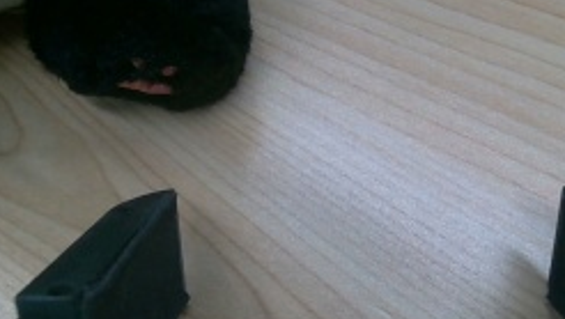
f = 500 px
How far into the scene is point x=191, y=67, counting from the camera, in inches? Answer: I'd say 4.7 inches.
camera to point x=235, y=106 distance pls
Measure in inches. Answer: I'd estimate 5.2 inches.
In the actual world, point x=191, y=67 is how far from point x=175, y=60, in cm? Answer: Around 0.4 centimeters.
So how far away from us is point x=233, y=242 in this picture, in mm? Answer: Close to 112 millimeters.
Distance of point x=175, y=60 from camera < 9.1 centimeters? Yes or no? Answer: no
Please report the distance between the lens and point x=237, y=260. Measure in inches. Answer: Point x=237, y=260 sits about 4.3 inches away.
